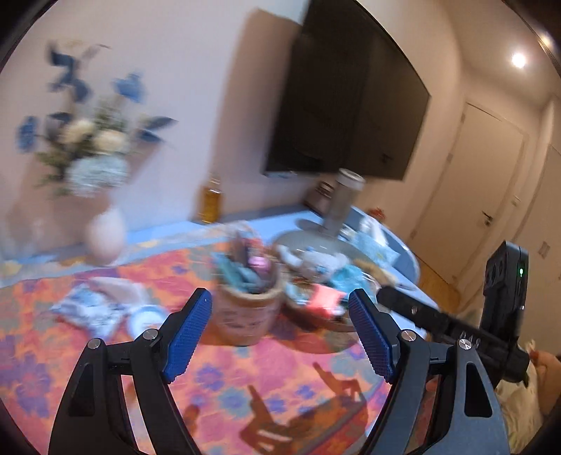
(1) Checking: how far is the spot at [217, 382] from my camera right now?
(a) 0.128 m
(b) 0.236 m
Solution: b
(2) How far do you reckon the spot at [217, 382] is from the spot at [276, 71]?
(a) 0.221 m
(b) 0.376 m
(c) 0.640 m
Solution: c
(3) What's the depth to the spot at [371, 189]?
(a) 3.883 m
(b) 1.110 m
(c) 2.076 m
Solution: b
